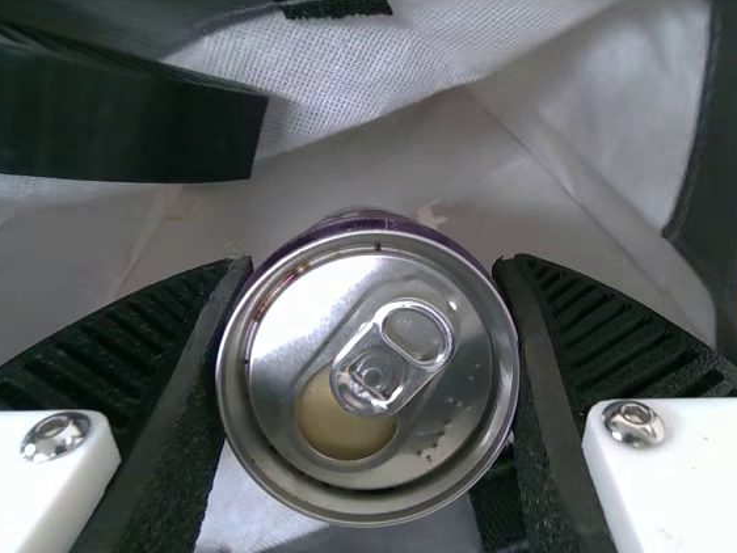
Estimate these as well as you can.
[request] the can located at (367, 370) how wide
(A) 3.5 inches (B) 2.2 inches
[reply] B
[request] Could you estimate how far the can located at (367, 370) is from the camera?
(A) 2.0 inches (B) 3.6 inches
[reply] B
